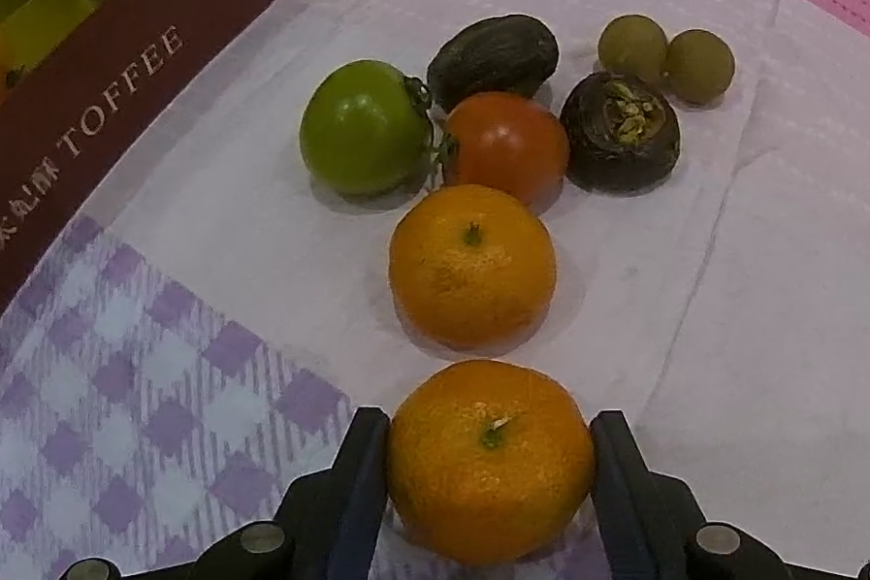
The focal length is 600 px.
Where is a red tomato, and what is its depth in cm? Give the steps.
Pixel: (505, 147)
Edges: (447, 127), (565, 165)
Apparent size = √((565 − 447)² + (165 − 127)²) = 124 px
True size ≈ 3.2 cm
Depth = focal length × true size / apparent size = 600 × 3.2 / 124 = 15.5 cm
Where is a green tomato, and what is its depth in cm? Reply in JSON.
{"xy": [365, 128], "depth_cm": 14.7}
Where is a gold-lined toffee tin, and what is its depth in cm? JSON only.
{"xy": [27, 186], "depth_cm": 14.6}
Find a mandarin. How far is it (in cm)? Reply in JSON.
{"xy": [492, 460], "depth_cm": 10.1}
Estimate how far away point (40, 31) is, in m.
0.23
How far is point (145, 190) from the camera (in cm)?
17.3
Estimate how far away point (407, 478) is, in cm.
10.4
